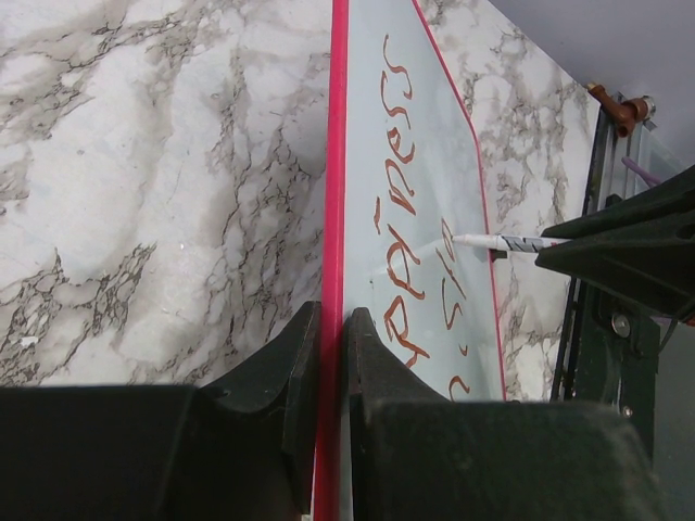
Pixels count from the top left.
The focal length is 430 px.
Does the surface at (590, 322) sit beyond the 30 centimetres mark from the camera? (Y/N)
Y
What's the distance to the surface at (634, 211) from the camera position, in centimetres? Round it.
23 centimetres or so.
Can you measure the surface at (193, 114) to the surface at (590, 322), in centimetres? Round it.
Looks like 46 centimetres.
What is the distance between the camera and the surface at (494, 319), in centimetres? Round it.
That's 38 centimetres.
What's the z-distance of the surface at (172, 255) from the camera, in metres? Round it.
0.30 metres from the camera.
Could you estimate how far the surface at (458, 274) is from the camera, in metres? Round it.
0.29 metres, roughly.
